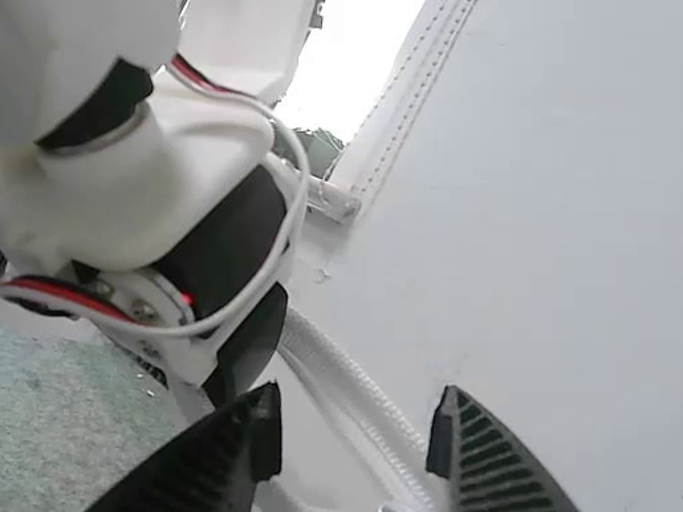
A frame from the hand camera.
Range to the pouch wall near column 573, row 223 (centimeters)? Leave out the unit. 47.8
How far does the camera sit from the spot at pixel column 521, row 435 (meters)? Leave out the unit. 0.445
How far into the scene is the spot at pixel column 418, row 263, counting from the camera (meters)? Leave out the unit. 0.547
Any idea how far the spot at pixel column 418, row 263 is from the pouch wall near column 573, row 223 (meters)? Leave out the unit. 0.136
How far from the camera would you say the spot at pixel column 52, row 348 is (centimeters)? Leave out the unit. 56.0
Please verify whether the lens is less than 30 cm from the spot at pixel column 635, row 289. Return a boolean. false
